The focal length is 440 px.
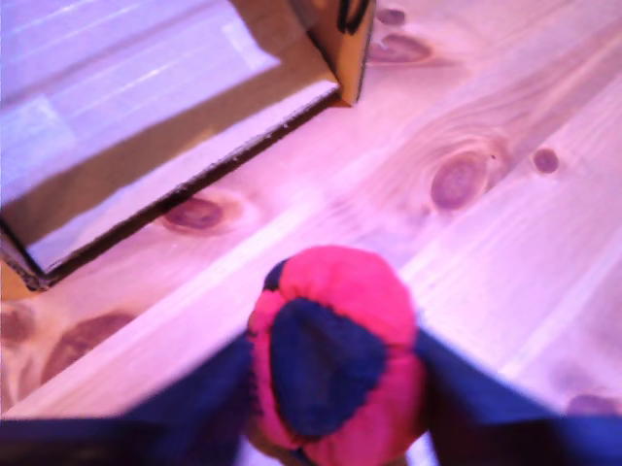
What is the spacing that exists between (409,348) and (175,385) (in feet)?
0.165

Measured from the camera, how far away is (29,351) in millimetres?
137

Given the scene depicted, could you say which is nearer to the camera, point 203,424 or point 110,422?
point 110,422

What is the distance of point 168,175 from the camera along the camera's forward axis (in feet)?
0.534

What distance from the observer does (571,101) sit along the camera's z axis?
202mm

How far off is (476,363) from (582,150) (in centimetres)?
10.9

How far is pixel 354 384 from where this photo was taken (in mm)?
92

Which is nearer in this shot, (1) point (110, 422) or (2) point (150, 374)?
(1) point (110, 422)

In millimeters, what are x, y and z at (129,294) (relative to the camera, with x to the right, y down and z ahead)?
(-62, 19, 148)

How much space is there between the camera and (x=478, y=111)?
0.642 ft

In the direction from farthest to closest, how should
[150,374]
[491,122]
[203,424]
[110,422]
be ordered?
[491,122]
[150,374]
[203,424]
[110,422]

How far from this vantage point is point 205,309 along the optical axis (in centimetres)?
14.6

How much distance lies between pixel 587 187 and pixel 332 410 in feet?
0.485

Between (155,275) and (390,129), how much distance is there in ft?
0.366

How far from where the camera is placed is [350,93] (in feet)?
0.624

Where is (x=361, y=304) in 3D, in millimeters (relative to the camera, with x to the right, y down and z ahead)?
(10, 15, 96)

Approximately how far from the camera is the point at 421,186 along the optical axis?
0.175 m
